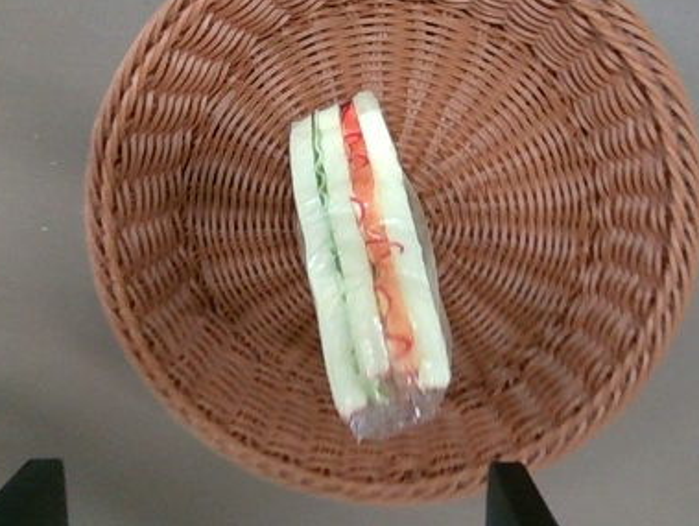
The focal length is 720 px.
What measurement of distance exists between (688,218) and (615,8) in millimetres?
101

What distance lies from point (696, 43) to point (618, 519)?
0.279 meters

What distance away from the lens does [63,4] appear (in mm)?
368

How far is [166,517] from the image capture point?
1.491 ft

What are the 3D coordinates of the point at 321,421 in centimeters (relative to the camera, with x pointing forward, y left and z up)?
(39.8, 1.5, -8.7)

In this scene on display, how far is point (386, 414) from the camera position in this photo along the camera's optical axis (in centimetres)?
28.0

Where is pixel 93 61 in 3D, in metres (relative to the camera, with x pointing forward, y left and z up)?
(0.376, 0.137, 0.108)

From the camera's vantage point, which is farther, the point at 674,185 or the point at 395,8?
the point at 395,8

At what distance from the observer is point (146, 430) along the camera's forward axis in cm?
43.7

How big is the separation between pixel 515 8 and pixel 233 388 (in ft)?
0.791

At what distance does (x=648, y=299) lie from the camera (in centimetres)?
34.5

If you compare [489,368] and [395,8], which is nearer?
[395,8]

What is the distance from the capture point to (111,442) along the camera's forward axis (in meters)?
0.441

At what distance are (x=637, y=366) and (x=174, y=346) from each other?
0.233 meters

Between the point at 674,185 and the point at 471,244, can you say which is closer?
the point at 674,185

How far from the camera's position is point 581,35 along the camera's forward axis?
0.320 m

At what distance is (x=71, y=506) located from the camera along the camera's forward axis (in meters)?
0.455
